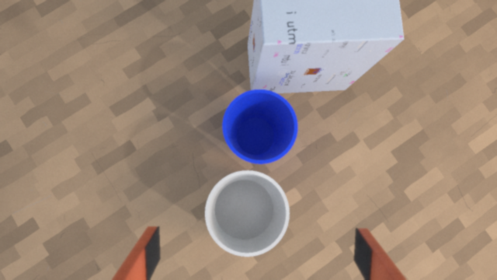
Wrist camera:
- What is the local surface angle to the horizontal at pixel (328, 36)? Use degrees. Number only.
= 2
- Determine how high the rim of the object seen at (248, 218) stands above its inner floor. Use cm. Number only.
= 4.9
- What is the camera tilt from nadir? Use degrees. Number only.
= 8
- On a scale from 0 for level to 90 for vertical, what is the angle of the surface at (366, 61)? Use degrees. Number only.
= 90
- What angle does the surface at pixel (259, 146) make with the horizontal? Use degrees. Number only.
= 0
